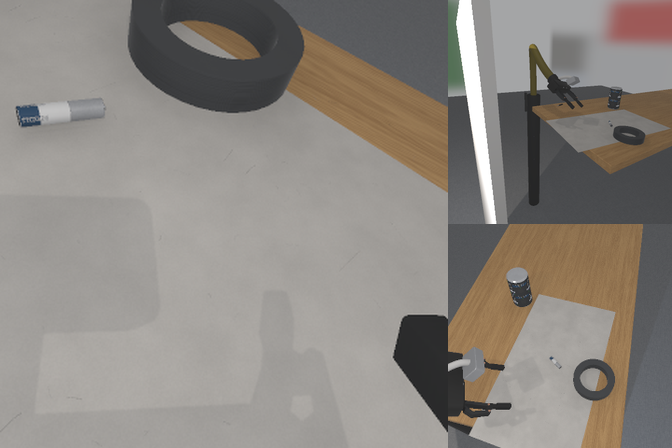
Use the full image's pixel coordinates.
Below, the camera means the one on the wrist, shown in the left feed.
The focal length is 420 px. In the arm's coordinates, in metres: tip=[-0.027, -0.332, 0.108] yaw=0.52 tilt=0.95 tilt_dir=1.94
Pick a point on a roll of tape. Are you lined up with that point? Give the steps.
Roll of tape: at (203, 70)
Where the gripper would land if lowered vertically: (144, 395)
Gap right in the picture: about 0.021 m
Gap up in the picture: about 0.170 m
Picture right, in the arm's axes = (cos(yaw), sin(yaw)) = (cos(0.52), sin(0.52)) = (0.868, 0.497)
Picture up, in the arm's axes = (-sin(yaw), cos(yaw)) = (-0.497, 0.868)
Move = gap right * picture right + gap up * picture up = 0.021 * (0.868, 0.497) + 0.170 * (-0.497, 0.868) = (-0.066, 0.158) m
Target = tip + move = (-0.027, -0.332) + (-0.066, 0.158) = (-0.093, -0.174) m
Distance to move = sqrt((-0.066)^2 + 0.158^2) = 0.171 m
Lined up (within 0.02 m)? 0.171 >= 0.02, so no
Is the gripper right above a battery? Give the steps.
Battery: at (59, 112)
Where the gripper would land if lowered vertically: (144, 395)
Gap right in the picture: about -0.052 m
Gap up in the picture: about 0.135 m
Picture right, in the arm's axes = (cos(yaw), sin(yaw)) = (cos(0.52), sin(0.52)) = (0.868, 0.497)
Picture up, in the arm's axes = (-sin(yaw), cos(yaw)) = (-0.497, 0.868)
Move = gap right * picture right + gap up * picture up = -0.052 * (0.868, 0.497) + 0.135 * (-0.497, 0.868) = (-0.112, 0.091) m
Target = tip + move = (-0.027, -0.332) + (-0.112, 0.091) = (-0.139, -0.241) m
Distance to move = sqrt((-0.112)^2 + 0.091^2) = 0.144 m
Lined up (within 0.02 m)? 0.144 >= 0.02, so no
